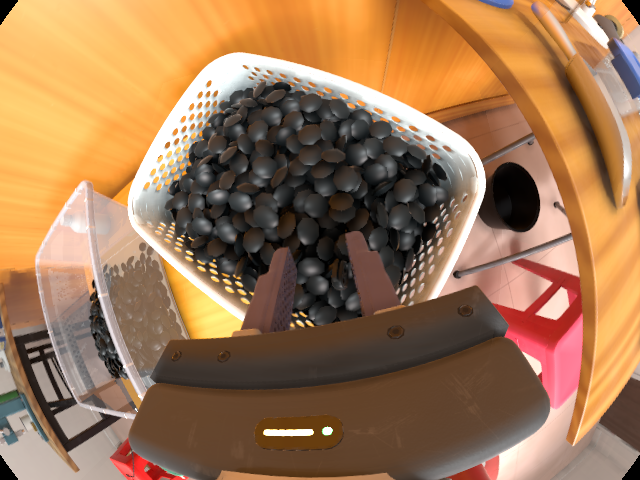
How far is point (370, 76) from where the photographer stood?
415mm

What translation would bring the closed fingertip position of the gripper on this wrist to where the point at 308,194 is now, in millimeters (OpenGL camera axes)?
(-9, 45, -32)

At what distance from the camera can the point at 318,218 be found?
0.620 ft

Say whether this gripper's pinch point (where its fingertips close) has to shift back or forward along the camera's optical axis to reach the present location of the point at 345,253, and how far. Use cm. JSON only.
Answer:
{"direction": "forward", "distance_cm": 2.5}

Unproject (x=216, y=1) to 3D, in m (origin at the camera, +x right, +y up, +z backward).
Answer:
(-0.123, 0.284, -0.150)

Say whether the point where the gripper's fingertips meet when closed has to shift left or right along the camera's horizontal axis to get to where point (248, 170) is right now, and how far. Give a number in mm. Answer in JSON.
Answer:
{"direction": "left", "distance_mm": 66}

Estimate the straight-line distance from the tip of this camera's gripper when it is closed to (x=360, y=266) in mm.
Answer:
47

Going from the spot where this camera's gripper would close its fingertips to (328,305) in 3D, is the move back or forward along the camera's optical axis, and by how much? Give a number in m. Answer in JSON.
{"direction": "forward", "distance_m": 0.042}

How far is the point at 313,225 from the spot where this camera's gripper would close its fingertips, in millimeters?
33

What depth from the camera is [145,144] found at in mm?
327

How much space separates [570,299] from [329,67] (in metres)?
0.957

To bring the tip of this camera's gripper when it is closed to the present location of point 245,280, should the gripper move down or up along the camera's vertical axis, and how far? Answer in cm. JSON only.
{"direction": "down", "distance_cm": 2.6}

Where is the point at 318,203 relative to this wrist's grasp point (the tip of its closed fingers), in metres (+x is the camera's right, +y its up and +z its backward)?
(-0.001, 0.037, -0.027)

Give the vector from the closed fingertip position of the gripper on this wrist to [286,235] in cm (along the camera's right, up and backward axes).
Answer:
(-2.6, 1.2, -2.6)

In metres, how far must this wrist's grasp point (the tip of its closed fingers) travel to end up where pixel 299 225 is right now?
0.033

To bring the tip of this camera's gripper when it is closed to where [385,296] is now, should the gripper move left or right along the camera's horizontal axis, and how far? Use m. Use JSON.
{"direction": "right", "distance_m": 0.025}

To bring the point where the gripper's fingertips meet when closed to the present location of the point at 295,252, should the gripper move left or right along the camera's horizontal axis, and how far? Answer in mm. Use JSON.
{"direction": "left", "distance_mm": 20}

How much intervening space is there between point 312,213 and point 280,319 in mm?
99

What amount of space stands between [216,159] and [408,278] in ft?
0.738

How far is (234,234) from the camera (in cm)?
19.0
